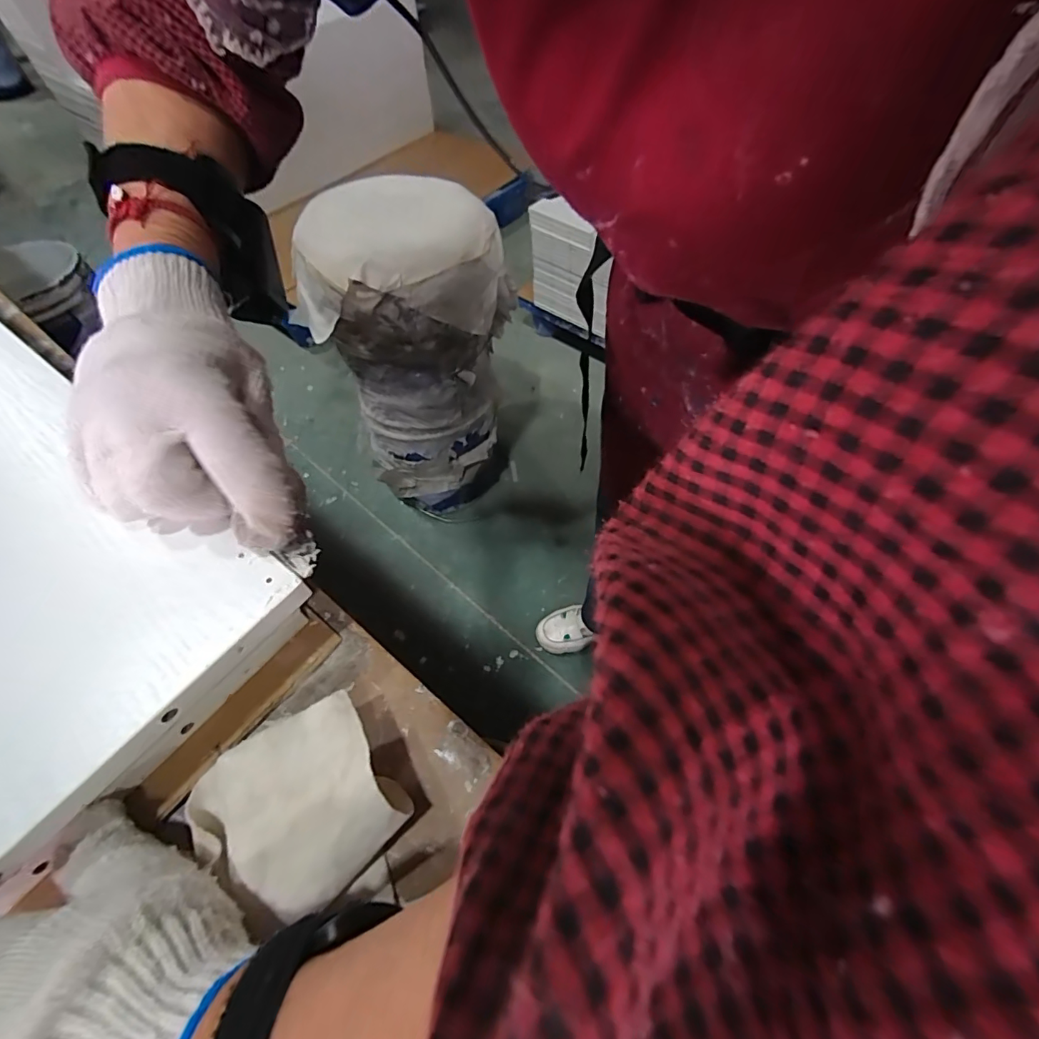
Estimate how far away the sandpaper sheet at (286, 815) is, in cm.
18.7
